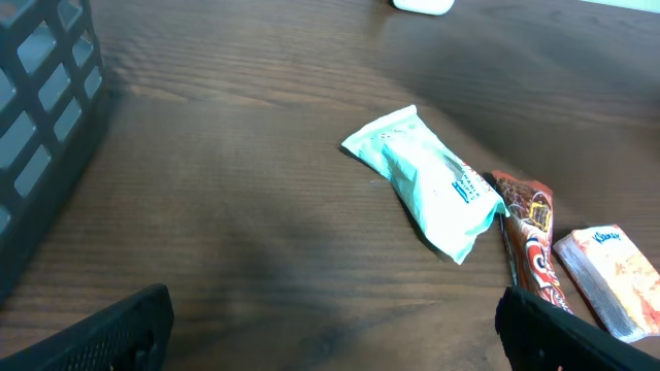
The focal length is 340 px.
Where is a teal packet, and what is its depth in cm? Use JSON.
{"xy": [455, 202], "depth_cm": 22.9}
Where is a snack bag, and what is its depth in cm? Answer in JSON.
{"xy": [528, 195], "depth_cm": 25.4}
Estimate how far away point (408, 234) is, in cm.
24.4
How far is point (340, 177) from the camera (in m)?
0.261
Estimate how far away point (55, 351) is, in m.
0.061
